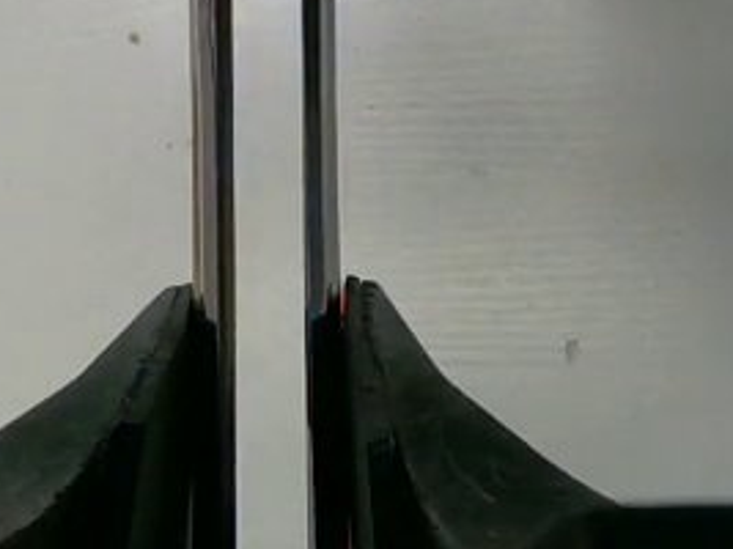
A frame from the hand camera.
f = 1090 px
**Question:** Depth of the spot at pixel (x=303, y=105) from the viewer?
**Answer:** 0.255 m

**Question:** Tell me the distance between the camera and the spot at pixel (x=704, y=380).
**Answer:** 0.239 m

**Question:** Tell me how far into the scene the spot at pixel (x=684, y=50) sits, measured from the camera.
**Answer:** 0.219 m

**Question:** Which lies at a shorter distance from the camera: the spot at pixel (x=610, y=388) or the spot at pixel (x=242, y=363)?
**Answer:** the spot at pixel (x=610, y=388)

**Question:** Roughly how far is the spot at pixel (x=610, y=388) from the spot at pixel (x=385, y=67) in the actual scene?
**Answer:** 0.088 m

